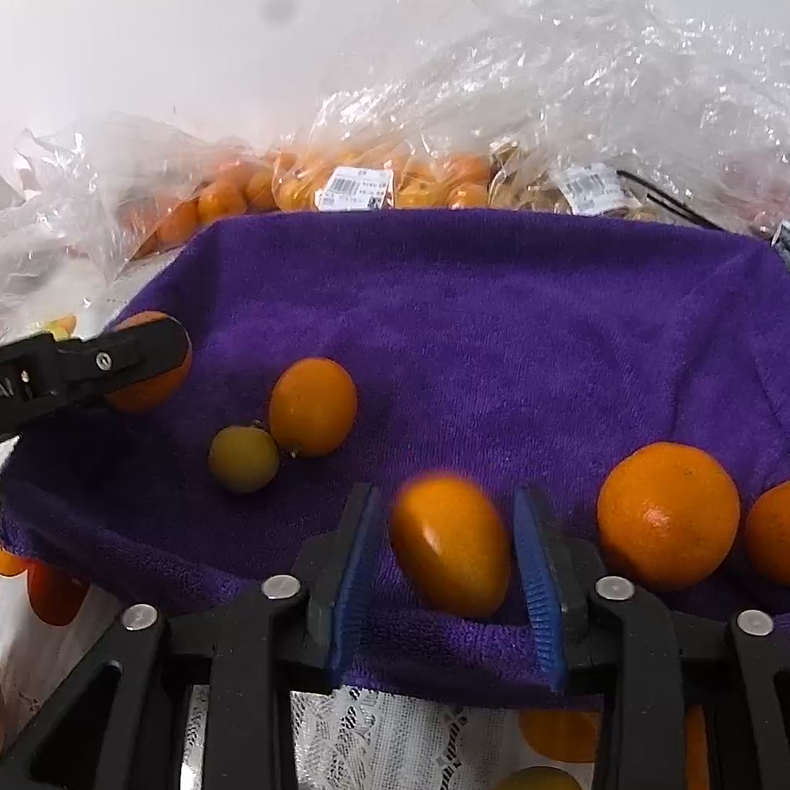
To move the purple towel located at <516, 330> toward the middle of the image, do I slide it left or right?
=> left
Would the blurred oval orange fruit located at <451, 542> have to shift right in the image to move horizontally toward the small yellowish fruit located at <243, 458>?
=> no
Would it be wrong to deny that the blurred oval orange fruit located at <451, 542> is to the right of the small yellowish fruit located at <243, 458>, from the camera's perspective?
=> yes
